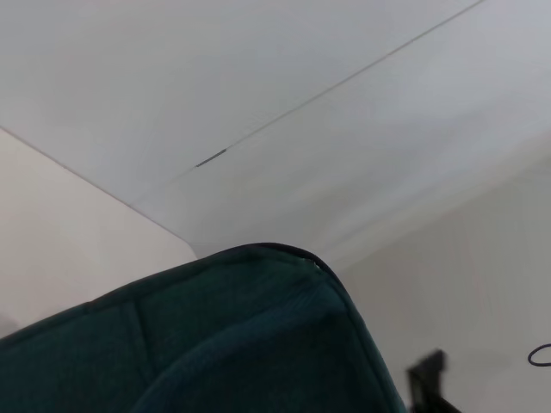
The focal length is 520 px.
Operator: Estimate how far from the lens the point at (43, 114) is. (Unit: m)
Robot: About 0.46 m.
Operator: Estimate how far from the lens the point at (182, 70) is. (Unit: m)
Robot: About 0.50 m.
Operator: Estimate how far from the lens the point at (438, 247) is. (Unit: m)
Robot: About 1.66 m.
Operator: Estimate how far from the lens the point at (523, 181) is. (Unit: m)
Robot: About 1.63 m.
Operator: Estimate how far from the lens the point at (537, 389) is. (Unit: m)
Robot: About 1.53 m.
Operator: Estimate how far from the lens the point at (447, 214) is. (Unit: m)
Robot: About 1.66 m.
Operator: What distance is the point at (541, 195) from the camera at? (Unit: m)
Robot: About 1.61 m.
